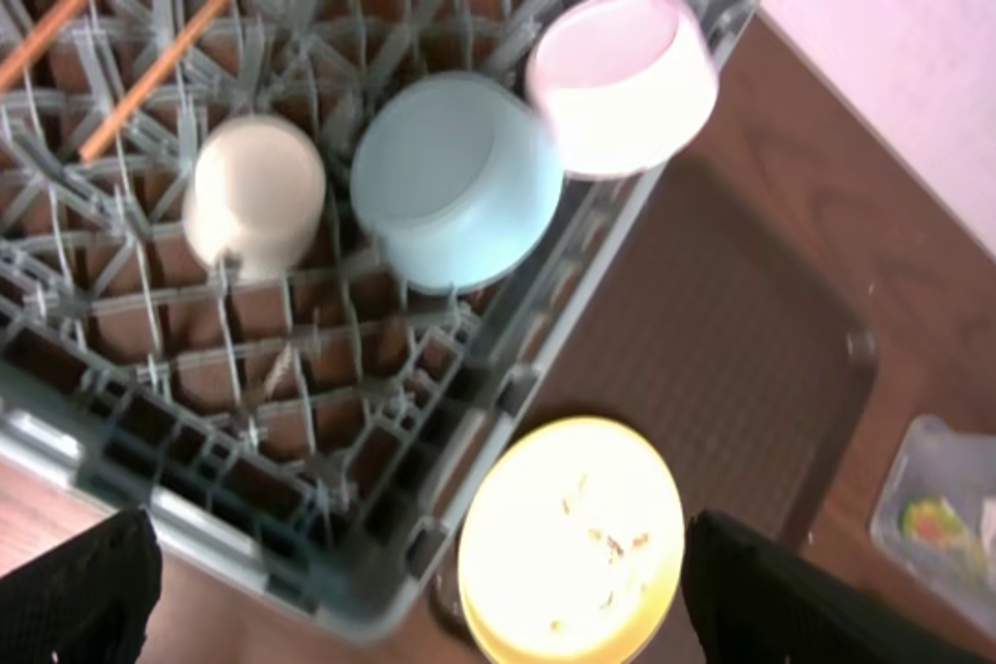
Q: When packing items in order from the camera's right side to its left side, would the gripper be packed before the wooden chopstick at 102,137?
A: yes
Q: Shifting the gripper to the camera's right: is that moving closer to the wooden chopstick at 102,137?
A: no
